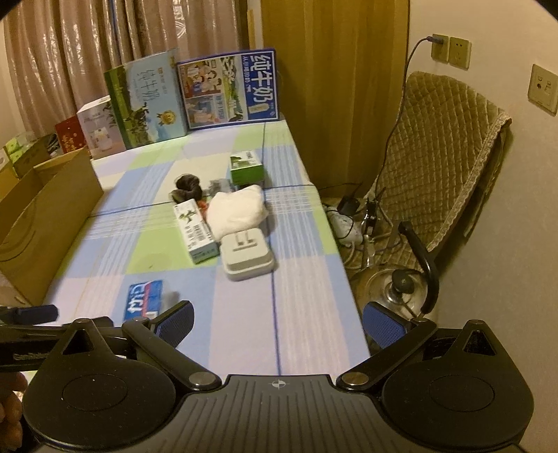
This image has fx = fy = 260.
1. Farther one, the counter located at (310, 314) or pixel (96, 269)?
pixel (96, 269)
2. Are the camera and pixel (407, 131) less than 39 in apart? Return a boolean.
True
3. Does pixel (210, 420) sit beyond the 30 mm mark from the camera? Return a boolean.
True
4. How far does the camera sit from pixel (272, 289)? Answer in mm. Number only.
320
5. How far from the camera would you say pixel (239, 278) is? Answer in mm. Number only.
329
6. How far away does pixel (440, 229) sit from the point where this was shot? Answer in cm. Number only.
61.9
